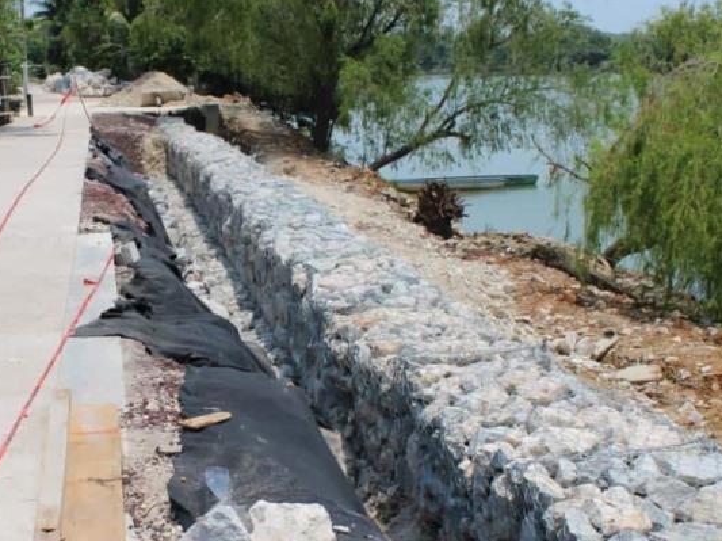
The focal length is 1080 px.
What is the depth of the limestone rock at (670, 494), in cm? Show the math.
Edges: (653, 481), (687, 502)
True span ≈ 14.4 cm
Span in pixels = √((687 − 653)² + (502 − 481)²) = 40 px
Distance = focal length × true span ÷ span in pixels = 1080 × 14.4 ÷ 40 = 388.8 cm
